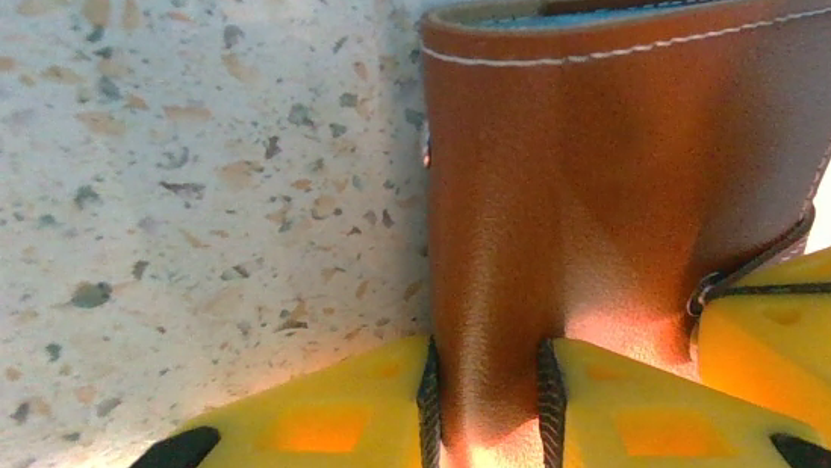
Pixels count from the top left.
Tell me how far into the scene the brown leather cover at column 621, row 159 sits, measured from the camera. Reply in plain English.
That's 2.9 inches.
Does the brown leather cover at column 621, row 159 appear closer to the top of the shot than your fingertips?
Yes.
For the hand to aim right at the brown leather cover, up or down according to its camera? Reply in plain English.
Direction: up.
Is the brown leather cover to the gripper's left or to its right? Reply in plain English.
For the brown leather cover, it's right.
